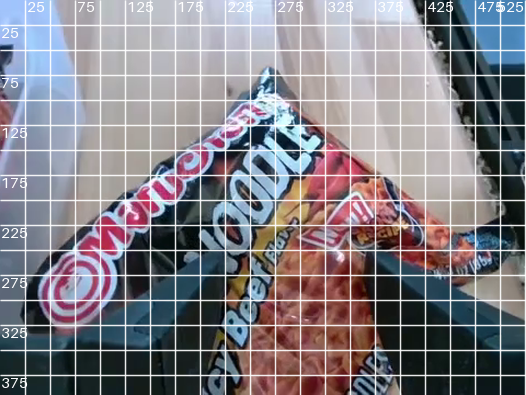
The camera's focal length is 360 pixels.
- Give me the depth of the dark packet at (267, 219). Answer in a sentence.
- The scene depth at the dark packet at (267, 219) is 4 inches.
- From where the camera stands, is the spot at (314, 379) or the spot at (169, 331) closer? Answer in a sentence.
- Of the spot at (314, 379) and the spot at (169, 331), nearest the camera position is the spot at (169, 331).
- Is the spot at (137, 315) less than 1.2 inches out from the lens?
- no
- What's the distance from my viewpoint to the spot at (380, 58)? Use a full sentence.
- The camera's distance to the spot at (380, 58) comes out to 8 inches.
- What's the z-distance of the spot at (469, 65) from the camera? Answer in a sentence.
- The distance from the camera to the spot at (469, 65) is 8 inches.
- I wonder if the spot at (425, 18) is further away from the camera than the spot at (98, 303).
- yes
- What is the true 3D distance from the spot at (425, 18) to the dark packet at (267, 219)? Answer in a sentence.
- The straight-line distance between the spot at (425, 18) and the dark packet at (267, 219) is 8 inches.
